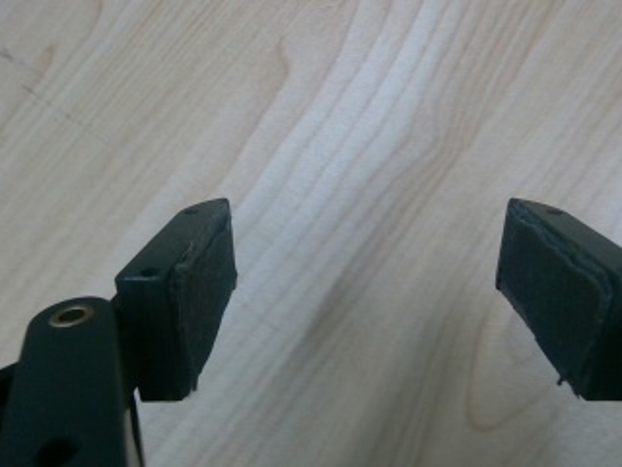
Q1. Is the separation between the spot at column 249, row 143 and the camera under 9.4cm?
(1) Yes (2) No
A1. 2

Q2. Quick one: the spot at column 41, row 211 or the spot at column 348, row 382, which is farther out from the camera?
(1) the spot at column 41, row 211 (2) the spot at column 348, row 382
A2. 1

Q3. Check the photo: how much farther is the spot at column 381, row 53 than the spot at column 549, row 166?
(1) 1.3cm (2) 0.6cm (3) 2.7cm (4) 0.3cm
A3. 3

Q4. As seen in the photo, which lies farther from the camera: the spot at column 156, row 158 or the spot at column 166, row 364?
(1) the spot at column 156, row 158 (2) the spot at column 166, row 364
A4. 1

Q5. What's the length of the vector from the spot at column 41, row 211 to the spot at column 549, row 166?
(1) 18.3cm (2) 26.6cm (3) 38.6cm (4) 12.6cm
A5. 1

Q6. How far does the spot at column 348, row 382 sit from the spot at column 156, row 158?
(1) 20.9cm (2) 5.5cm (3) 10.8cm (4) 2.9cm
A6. 3

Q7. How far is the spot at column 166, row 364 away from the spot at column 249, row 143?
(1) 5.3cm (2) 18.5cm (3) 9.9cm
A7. 3

